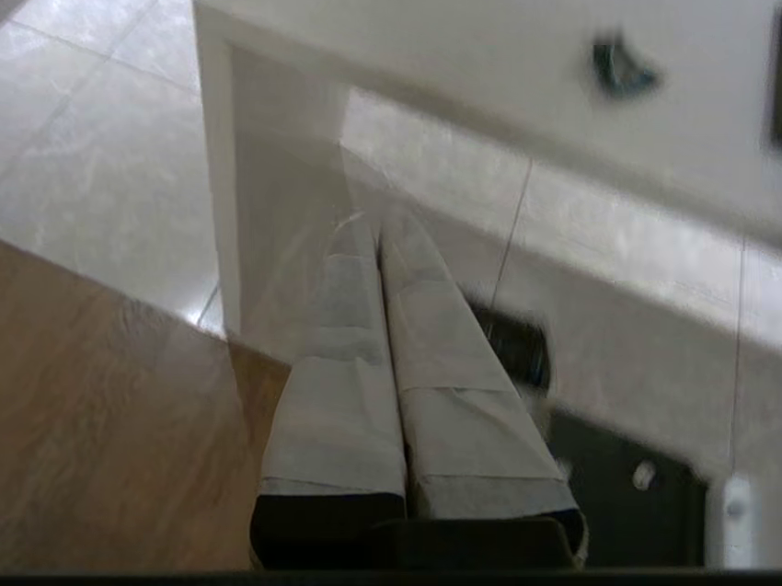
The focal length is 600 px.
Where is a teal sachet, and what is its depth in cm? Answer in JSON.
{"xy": [620, 71], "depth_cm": 58.5}
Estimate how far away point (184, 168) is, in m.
1.583
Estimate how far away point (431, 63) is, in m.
0.568
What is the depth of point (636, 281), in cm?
150.0
